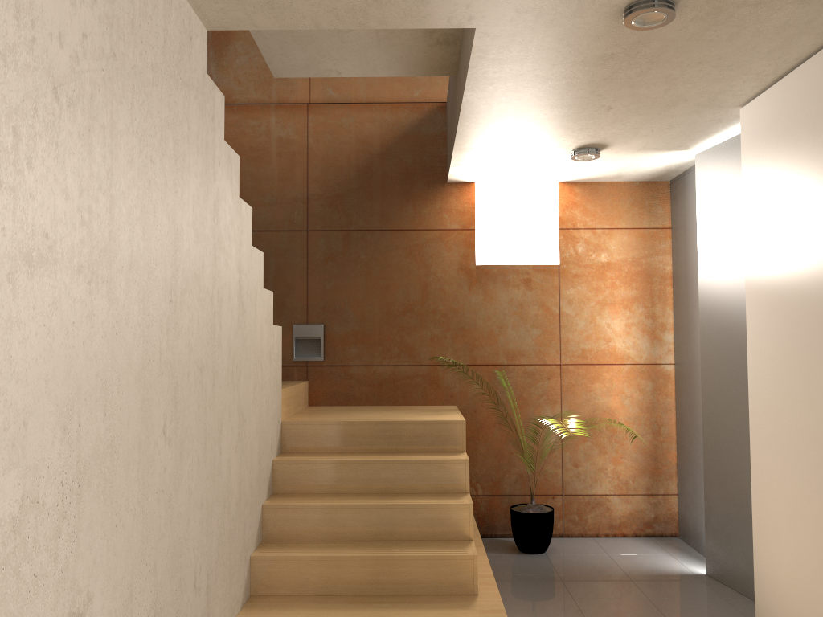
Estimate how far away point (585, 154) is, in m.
4.31
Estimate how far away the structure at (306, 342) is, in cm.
511.6
